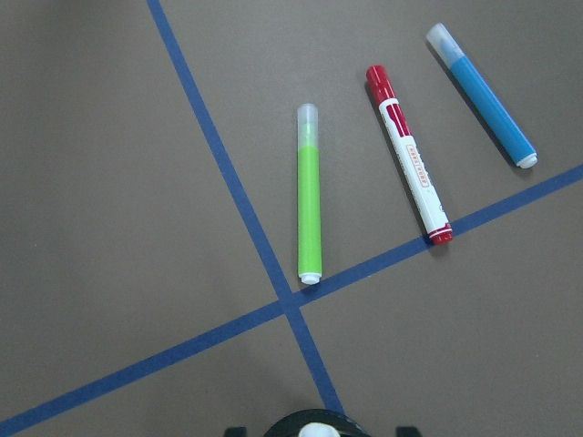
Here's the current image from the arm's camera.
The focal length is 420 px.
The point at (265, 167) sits 31.4cm from the camera.
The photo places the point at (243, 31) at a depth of 35.0cm.
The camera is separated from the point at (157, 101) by 33.1cm.
